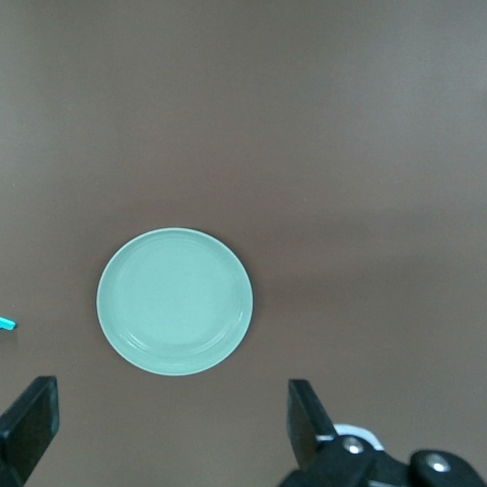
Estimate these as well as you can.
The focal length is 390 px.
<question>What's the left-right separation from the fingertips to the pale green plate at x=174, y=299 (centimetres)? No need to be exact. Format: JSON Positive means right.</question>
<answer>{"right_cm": -2}</answer>
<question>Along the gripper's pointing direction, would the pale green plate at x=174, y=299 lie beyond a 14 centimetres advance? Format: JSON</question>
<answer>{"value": true}</answer>
